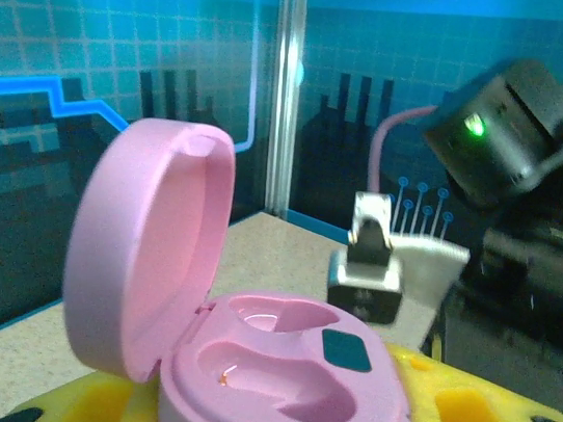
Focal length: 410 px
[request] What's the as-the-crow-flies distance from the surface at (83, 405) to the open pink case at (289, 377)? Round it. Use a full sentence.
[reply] The 3D distance between the surface at (83, 405) and the open pink case at (289, 377) comes to 3 cm.
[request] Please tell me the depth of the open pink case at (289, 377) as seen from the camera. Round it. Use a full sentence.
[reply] The distance between the camera and the open pink case at (289, 377) comes out to 6 cm.
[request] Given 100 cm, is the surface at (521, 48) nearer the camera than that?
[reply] Yes
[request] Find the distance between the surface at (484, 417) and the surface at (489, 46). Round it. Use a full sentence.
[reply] The distance separating the surface at (484, 417) and the surface at (489, 46) is roughly 66 cm.
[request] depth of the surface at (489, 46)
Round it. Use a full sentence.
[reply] From the lens, the surface at (489, 46) is about 60 cm away.
